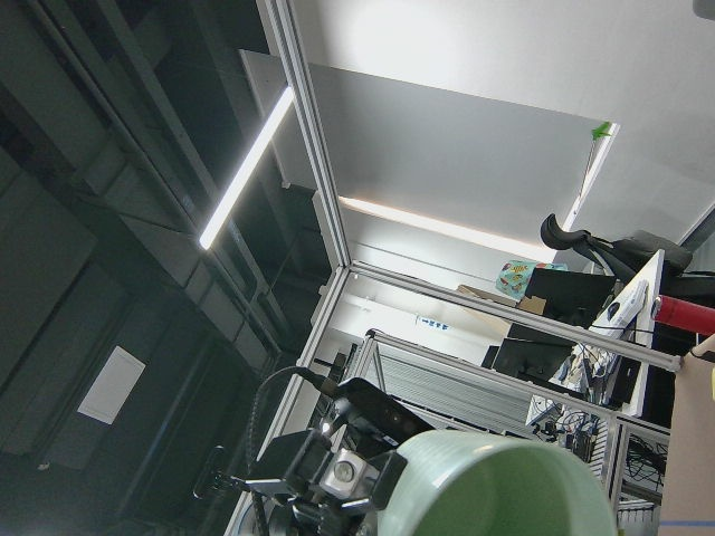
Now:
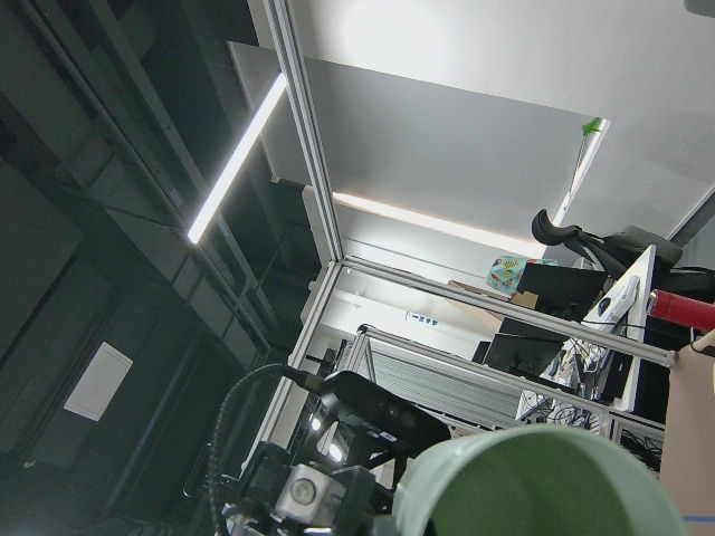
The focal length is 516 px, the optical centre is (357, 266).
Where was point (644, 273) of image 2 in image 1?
[652, 277]
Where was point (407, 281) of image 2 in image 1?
[414, 287]
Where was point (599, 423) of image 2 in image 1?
[607, 428]
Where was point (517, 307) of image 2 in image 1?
[524, 313]
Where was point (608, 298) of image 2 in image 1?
[617, 303]
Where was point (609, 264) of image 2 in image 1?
[618, 268]
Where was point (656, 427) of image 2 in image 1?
[663, 431]
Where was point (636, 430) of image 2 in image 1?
[644, 435]
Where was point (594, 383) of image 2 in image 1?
[603, 388]
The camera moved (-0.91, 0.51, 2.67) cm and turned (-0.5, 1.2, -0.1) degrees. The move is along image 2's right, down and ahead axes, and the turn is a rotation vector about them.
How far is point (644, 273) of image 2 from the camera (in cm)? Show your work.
Same point in image 1: (652, 277)
Lens distortion: small
With the camera's turn undone = (652, 277) rotated by (0.5, -1.2, 0.1) degrees = (638, 273)
Parallax in x = 638 - 644 = -6 px, too small to triangulate
Depth ≈ 214.7 cm
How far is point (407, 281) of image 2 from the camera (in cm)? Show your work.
Same point in image 1: (414, 287)
Lens distortion: small
With the camera's turn undone = (414, 287) rotated by (0.5, -1.2, 0.1) degrees = (403, 283)
Parallax in x = 403 - 407 = -4 px, too small to triangulate
Depth ≈ 147.9 cm
